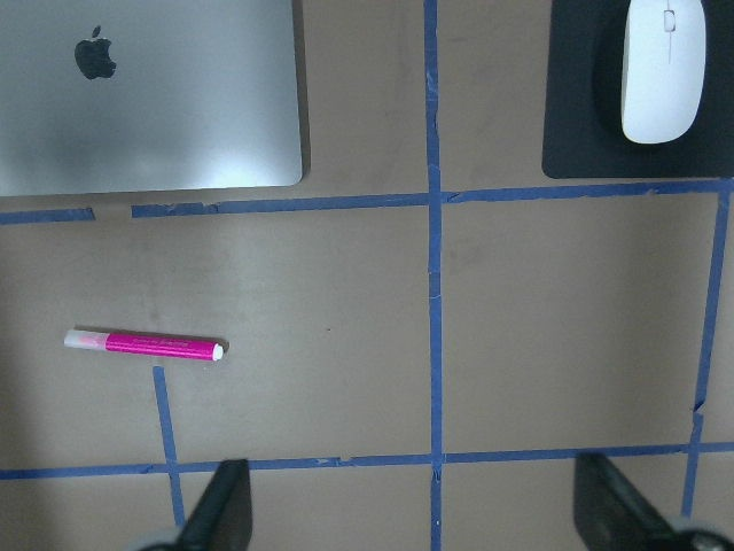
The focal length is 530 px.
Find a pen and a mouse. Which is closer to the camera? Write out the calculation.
Pen: pixel (146, 344), depth ≈ 45.2 cm
Mouse: pixel (663, 68), depth ≈ 38.9 cm
Compare the depths: 38.9 < 45.2
Closer: mouse
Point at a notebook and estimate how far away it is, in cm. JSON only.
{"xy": [148, 103], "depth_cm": 41.0}
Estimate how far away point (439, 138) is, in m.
0.423
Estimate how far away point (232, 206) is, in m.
0.435
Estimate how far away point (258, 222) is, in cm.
43.8
